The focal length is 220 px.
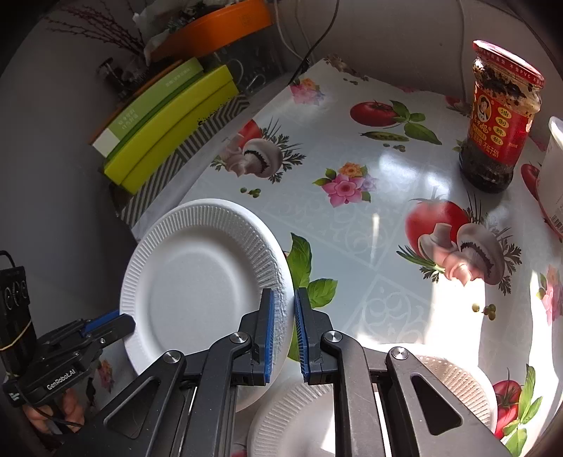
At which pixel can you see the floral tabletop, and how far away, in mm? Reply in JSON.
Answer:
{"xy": [369, 225], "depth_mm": 166}

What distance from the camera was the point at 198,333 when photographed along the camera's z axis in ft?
0.474

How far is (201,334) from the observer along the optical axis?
0.144 meters

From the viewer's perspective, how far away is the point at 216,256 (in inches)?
6.38

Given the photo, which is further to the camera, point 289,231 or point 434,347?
point 289,231

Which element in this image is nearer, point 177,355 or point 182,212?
point 177,355

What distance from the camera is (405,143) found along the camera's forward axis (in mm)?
192

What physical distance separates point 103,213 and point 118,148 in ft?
2.294

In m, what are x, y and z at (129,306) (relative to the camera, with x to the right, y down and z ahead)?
(-0.147, 0.066, 0.166)

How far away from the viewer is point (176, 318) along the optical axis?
15.6cm

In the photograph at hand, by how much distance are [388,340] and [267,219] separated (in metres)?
0.149

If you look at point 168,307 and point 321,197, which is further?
point 321,197

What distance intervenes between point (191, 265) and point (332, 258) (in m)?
0.114

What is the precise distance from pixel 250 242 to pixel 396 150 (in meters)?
0.178

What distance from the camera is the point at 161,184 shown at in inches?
12.58

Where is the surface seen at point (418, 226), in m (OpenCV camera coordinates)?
(0.111, -0.010, 0.150)

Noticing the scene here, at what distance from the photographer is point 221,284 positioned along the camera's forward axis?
0.500 ft

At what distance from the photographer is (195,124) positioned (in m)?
0.315
